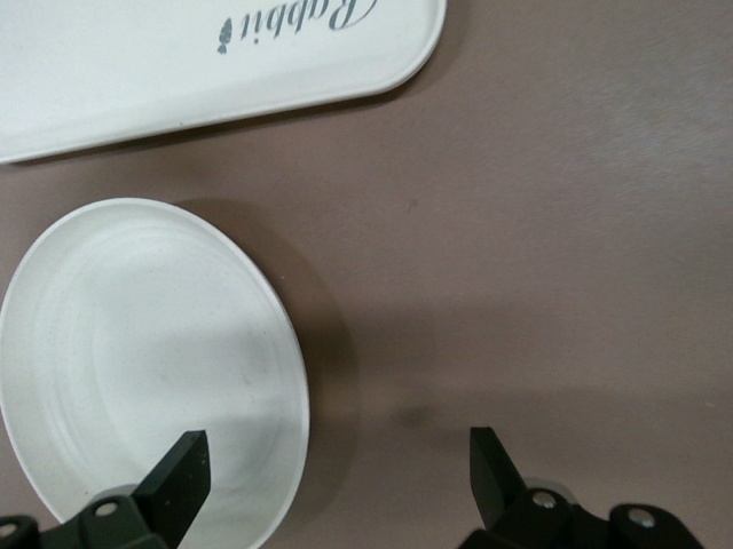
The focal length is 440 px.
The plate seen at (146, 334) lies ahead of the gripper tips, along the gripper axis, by 8.2 centimeters.
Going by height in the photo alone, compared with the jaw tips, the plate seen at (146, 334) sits higher.
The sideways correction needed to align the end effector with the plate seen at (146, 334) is 11.1 centimeters left.
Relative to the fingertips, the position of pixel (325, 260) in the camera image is higher.
